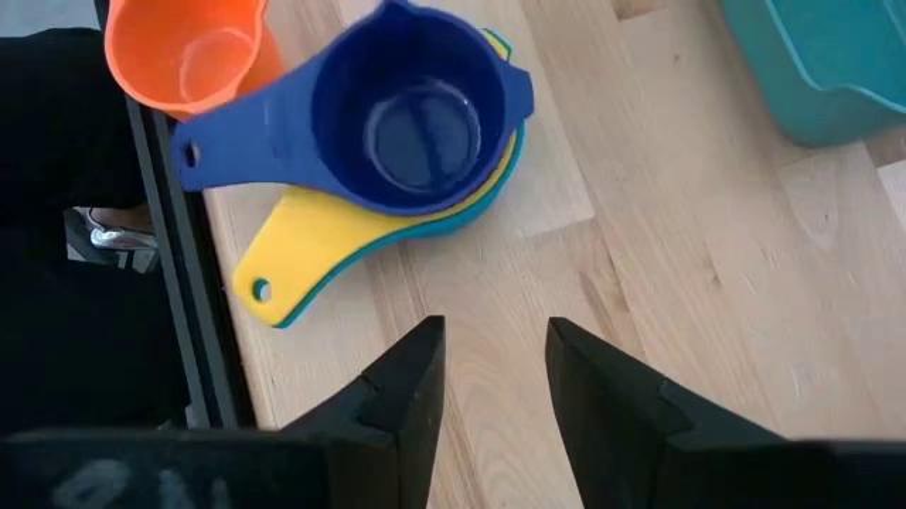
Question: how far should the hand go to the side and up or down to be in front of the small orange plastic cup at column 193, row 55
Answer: Left by 5.8 inches, then up by 2.7 inches

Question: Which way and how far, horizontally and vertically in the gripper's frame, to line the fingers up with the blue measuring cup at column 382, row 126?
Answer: Left by 1.6 inches, then up by 1.4 inches

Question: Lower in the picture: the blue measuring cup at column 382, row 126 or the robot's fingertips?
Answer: The robot's fingertips

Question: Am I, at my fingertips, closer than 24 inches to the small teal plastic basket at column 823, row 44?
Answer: Yes

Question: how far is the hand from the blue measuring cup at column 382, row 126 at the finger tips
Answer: Approx. 5.1 inches

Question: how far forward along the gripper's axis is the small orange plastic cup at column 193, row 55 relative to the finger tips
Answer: Approx. 6.6 inches

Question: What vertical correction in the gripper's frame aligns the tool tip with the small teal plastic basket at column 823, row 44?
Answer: Up by 2.9 inches

